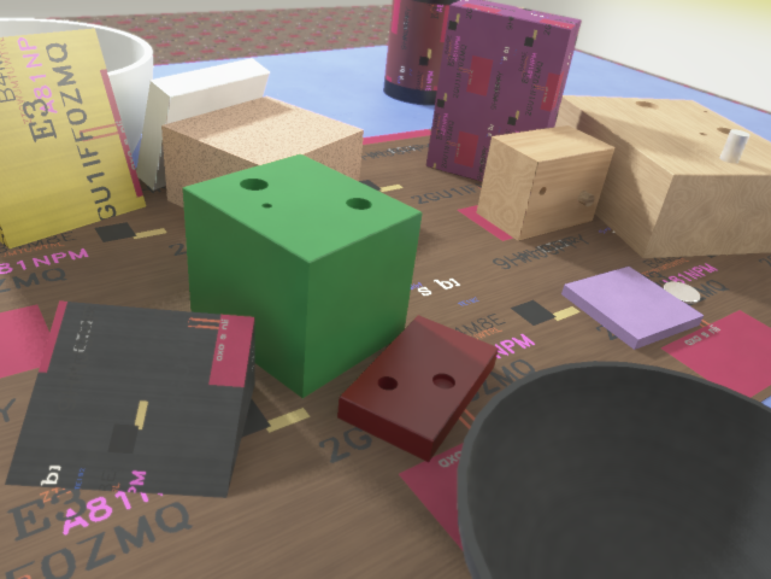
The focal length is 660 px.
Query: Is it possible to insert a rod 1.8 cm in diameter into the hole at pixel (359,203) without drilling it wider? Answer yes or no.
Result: no
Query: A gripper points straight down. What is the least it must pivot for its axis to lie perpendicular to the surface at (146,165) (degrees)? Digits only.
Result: 90
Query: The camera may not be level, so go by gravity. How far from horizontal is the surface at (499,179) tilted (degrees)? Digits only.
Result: 90
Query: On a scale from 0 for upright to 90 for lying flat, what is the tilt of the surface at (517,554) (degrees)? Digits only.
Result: 57
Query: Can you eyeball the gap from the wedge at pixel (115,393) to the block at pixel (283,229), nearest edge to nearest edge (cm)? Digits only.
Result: 0.9
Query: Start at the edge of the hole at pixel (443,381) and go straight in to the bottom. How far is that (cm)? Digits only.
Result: 0.3
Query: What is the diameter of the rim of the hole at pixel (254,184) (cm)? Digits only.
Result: 1.3
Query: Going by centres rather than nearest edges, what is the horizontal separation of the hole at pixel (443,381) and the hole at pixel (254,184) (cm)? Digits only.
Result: 10.9
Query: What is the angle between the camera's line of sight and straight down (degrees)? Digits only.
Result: 57
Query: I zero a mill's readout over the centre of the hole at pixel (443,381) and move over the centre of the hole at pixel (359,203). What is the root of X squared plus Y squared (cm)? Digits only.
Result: 6.6
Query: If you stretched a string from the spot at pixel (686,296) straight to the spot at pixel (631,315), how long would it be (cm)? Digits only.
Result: 5.7
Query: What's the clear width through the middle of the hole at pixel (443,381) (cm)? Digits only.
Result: 1.0
